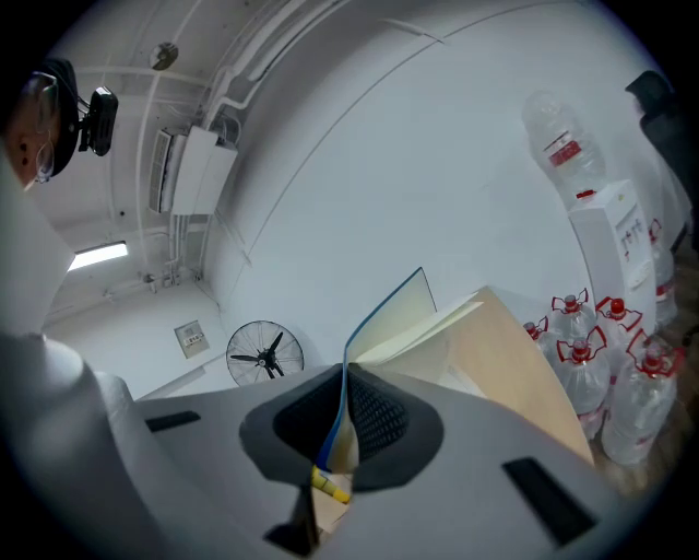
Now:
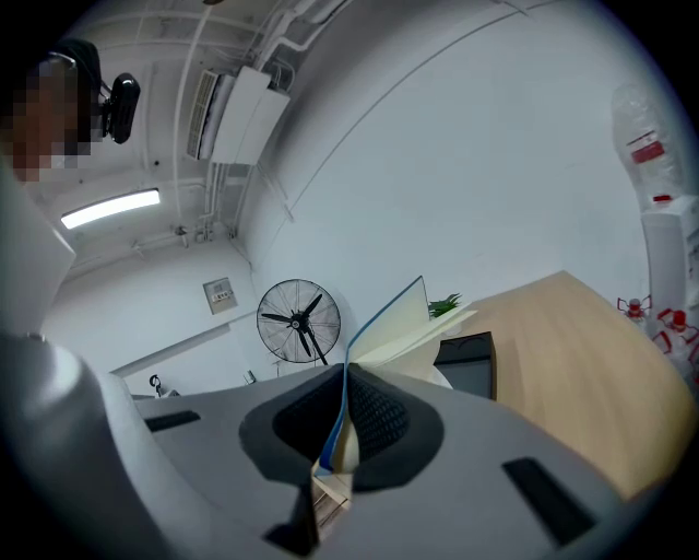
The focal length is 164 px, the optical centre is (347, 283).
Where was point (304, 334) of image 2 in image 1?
[272, 370]
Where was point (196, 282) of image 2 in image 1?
[167, 327]
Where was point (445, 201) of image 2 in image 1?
[369, 244]
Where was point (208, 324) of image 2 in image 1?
[183, 368]
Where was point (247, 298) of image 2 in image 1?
[217, 339]
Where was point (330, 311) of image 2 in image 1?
[294, 345]
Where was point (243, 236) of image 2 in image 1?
[208, 278]
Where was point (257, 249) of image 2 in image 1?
[223, 291]
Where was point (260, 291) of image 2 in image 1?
[228, 333]
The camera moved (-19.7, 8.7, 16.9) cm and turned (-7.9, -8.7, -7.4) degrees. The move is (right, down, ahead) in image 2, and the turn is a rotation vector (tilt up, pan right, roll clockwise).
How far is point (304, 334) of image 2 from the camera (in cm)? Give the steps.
Same point in image 1: (272, 370)
Lens distortion: too large to triangulate
Estimated depth ≈ 145.4 cm
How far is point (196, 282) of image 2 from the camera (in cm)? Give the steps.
Same point in image 1: (167, 327)
Lens distortion: too large to triangulate
Estimated depth ≈ 213.9 cm
